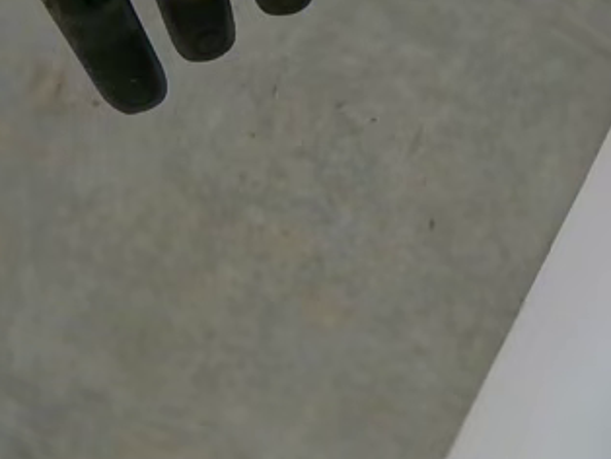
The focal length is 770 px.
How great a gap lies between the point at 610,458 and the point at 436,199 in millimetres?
289

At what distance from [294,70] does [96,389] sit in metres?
0.296

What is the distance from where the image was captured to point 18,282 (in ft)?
2.040

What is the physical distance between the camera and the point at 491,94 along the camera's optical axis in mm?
627

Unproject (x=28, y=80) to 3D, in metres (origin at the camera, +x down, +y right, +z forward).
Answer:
(-0.111, -0.205, 0.619)

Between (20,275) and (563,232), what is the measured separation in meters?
0.429

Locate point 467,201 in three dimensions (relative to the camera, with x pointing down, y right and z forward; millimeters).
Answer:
(-24, 135, 627)

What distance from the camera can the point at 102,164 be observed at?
621 mm

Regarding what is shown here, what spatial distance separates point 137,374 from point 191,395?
0.045m

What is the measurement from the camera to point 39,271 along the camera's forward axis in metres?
0.622

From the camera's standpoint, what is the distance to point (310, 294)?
62.6cm

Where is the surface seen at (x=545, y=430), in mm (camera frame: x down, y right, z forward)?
(131, 155, 474)

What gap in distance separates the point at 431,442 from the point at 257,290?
0.632ft

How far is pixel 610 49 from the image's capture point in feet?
2.061

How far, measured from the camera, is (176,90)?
0.621 m

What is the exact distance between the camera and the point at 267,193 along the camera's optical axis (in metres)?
0.624

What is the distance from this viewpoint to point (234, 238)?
62.4cm

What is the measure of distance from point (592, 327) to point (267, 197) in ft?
0.906
